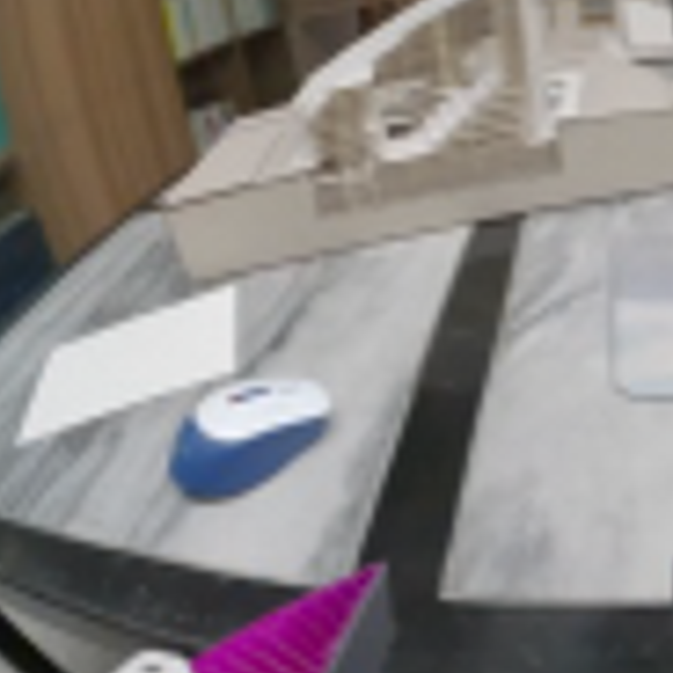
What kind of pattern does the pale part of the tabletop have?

It has a marble-like pattern with grey streaks.

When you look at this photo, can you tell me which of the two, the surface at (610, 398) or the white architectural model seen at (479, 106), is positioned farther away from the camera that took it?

white architectural model seen at (479, 106)

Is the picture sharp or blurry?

The picture is blurry, with fine details softened throughout.

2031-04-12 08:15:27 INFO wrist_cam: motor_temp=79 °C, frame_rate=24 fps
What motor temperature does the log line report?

The log line reports a motor temperature of 79 °C.

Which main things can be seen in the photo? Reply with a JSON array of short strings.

["computer mouse", "white sheet", "architectural model", "table", "magenta object", "shelves"]

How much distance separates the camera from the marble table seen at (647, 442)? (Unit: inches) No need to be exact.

12

